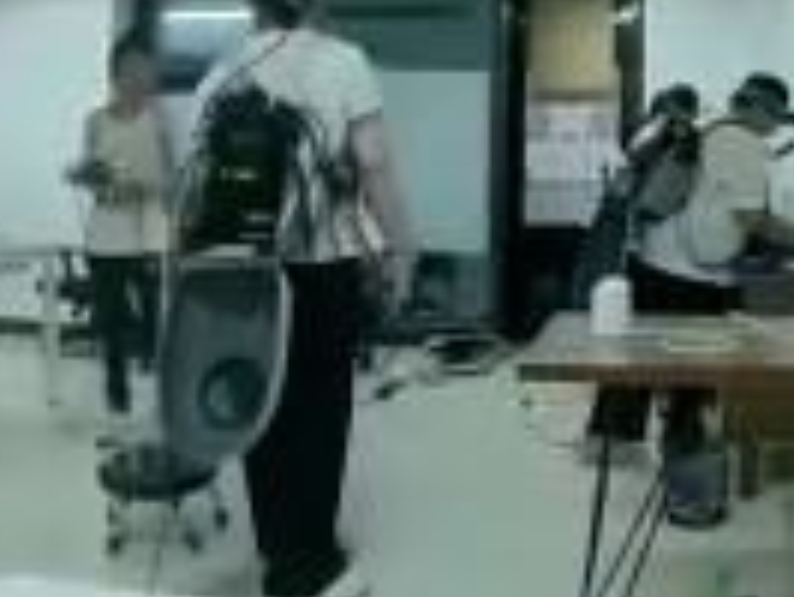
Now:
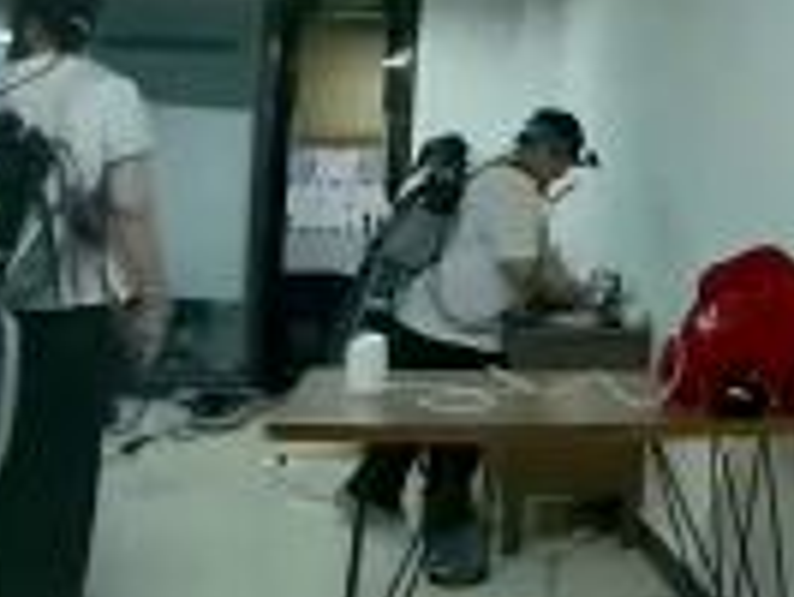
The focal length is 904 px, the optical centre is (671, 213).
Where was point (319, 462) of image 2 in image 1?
[562, 405]
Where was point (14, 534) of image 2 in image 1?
[273, 474]
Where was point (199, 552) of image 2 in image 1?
[449, 489]
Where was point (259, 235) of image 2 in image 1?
[500, 190]
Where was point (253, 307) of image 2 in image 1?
[496, 258]
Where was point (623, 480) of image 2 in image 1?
out of view
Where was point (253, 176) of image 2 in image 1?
[491, 133]
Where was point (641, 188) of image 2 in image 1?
out of view
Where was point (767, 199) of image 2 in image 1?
out of view
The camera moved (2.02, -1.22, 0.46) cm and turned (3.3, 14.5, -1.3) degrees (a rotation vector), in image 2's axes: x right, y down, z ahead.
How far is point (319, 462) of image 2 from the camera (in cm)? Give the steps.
Same point in image 1: (562, 405)
Lens distortion: too large to triangulate
Depth ≈ 383.2 cm
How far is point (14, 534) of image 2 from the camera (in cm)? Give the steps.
Same point in image 1: (273, 474)
Lens distortion: too large to triangulate
Depth ≈ 174.0 cm
